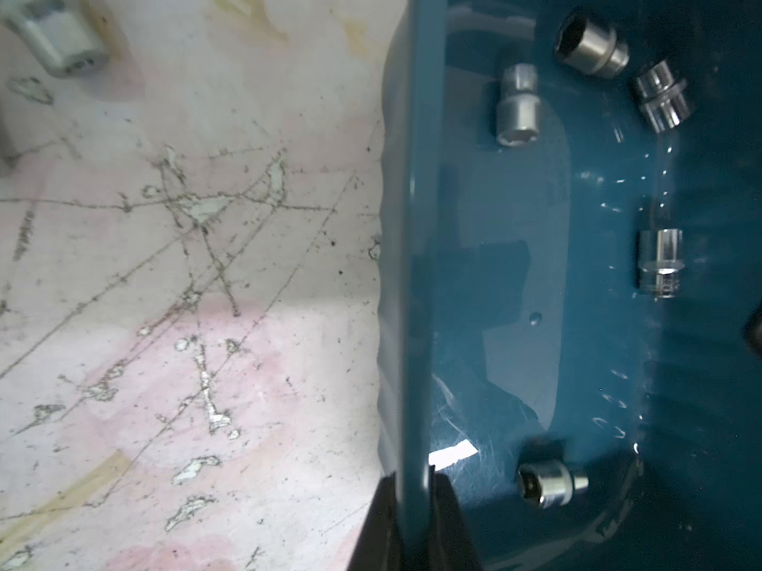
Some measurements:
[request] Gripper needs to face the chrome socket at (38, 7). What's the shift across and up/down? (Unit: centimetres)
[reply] 9.2 centimeters to the left / 10.7 centimeters up.
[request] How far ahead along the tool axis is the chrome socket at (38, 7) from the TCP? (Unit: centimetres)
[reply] 4.6 centimeters.
